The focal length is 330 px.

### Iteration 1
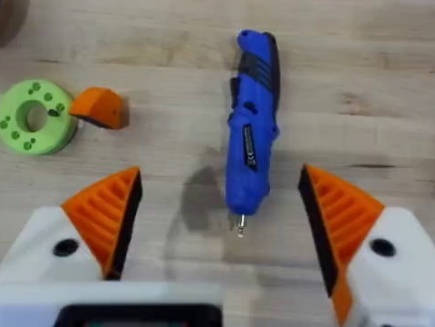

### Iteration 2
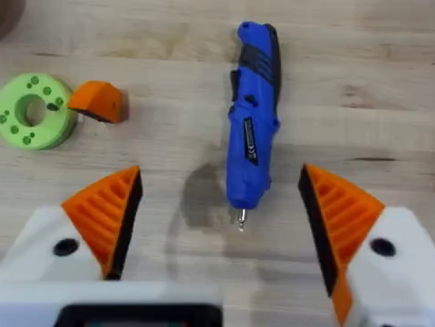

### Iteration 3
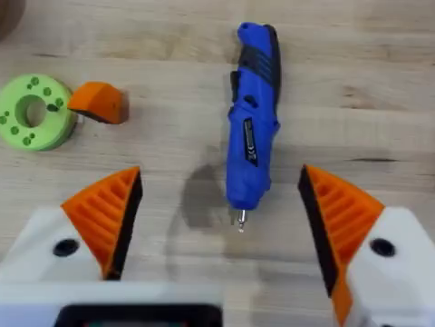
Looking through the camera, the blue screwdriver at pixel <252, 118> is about 348 millimetres away.
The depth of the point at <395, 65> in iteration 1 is 393 millimetres.

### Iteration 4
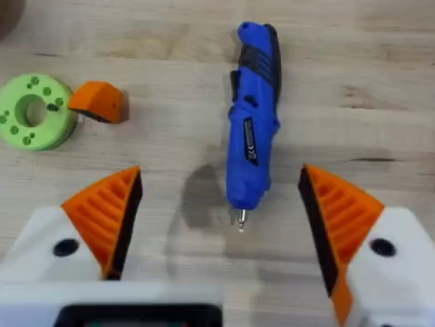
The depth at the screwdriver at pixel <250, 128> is 346 millimetres.
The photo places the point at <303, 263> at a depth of 381 millimetres.

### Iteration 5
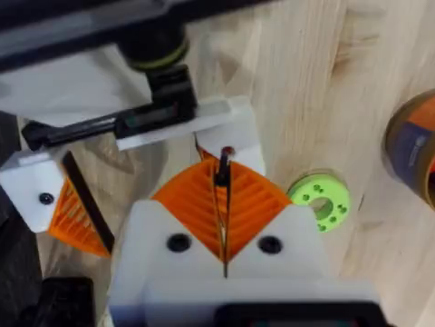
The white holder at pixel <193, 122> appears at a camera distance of 197 millimetres.
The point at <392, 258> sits 536 millimetres from the camera.
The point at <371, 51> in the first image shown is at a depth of 394 millimetres.
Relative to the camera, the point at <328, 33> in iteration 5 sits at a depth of 370 millimetres.
